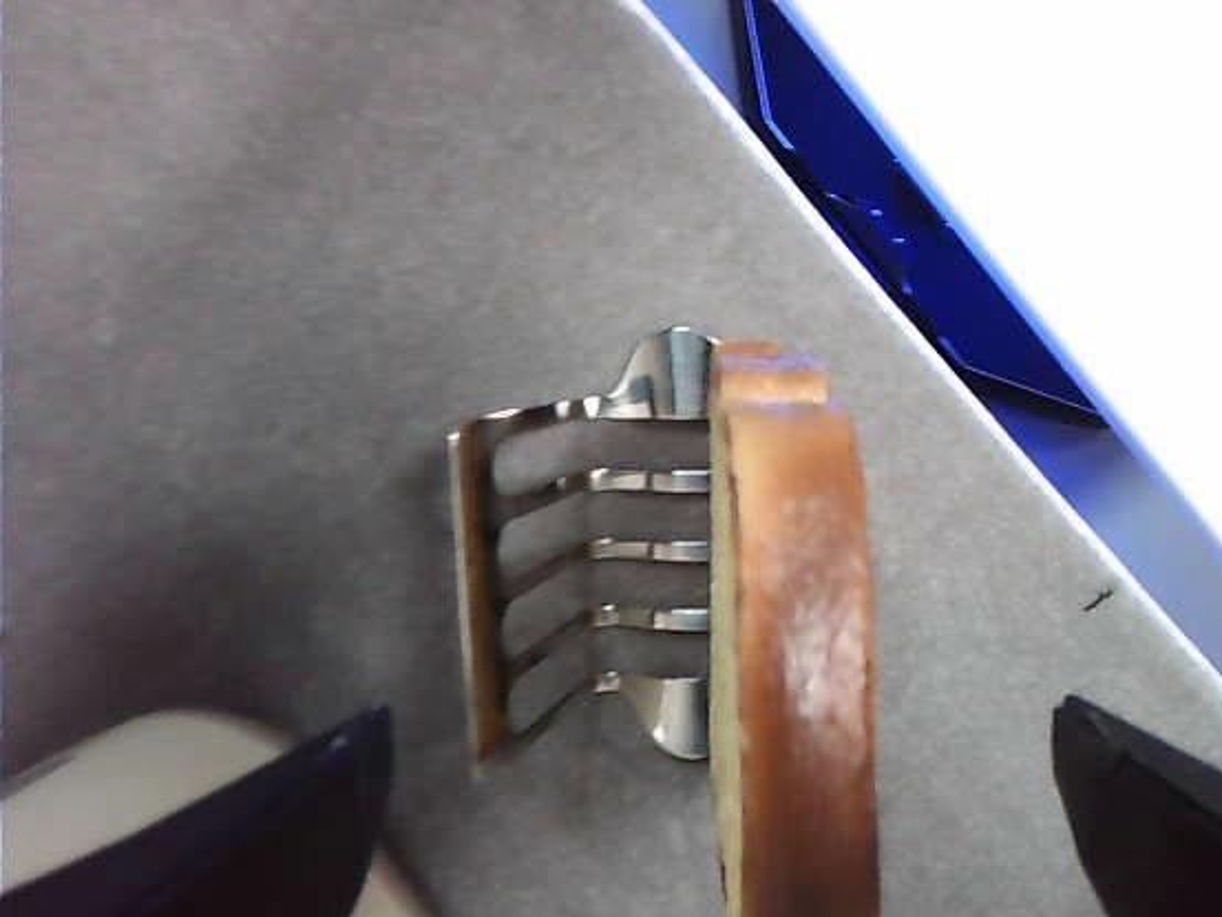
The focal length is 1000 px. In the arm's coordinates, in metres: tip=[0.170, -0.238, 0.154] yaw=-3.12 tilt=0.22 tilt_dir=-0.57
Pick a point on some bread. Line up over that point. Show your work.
Bread: pixel (798, 663)
Where the gripper would land: (731, 773)
Error right in the picture: about 0.008 m
Error up in the picture: about 0.015 m
Picture right, in the arm's axes = (cos(yaw), sin(yaw)) = (cos(-3.12), sin(-3.12)) = (-1.000, -0.022)
Picture up, in the arm's axes = (-sin(yaw), cos(yaw)) = (0.022, -1.000)
Move = error right * picture right + error up * picture up = 0.008 * (-1.000, -0.022) + 0.015 * (0.022, -1.000) = (-0.008, -0.015) m
Target = tip + move = (0.170, -0.238) + (-0.008, -0.015) = (0.162, -0.253) m
Length of the move = sqrt((-0.008)^2 + (-0.015)^2) = 0.017 m
Lined up to begin with (within 0.02 m)? 0.017 < 0.02, so yes
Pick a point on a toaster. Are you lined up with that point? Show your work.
Toaster: pixel (133, 774)
Where the gripper would land: (731, 773)
Error right in the picture: about -0.159 m
Error up in the picture: about -0.054 m
Picture right, in the arm's axes = (cos(yaw), sin(yaw)) = (cos(-3.12), sin(-3.12)) = (-1.000, -0.022)
Picture up, in the arm's axes = (-sin(yaw), cos(yaw)) = (0.022, -1.000)
Move = error right * picture right + error up * picture up = -0.159 * (-1.000, -0.022) + (-0.054) * (0.022, -1.000) = (0.158, 0.057) m
Target = tip + move = (0.170, -0.238) + (0.158, 0.057) = (0.328, -0.181) m
Length of the move = sqrt(0.158^2 + 0.057^2) = 0.168 m
Lined up (within 0.02 m)? 0.168 >= 0.02, so no
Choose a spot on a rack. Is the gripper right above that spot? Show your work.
Rack: pixel (564, 553)
Where the gripper would land: (731, 773)
Error right in the picture: about -0.071 m
Error up in the picture: about -0.011 m (as if seen from straight overhead; perspective puts the point's pixel above the landing spot)
Picture right, in the arm's axes = (cos(yaw), sin(yaw)) = (cos(-3.12), sin(-3.12)) = (-1.000, -0.022)
Picture up, in the arm's axes = (-sin(yaw), cos(yaw)) = (0.022, -1.000)
Move = error right * picture right + error up * picture up = -0.071 * (-1.000, -0.022) + (-0.011) * (0.022, -1.000) = (0.071, 0.013) m
Target = tip + move = (0.170, -0.238) + (0.071, 0.013) = (0.241, -0.225) m
Length of the move = sqrt(0.071^2 + 0.013^2) = 0.072 m
Lined up (within 0.02 m)? 0.072 >= 0.02, so no
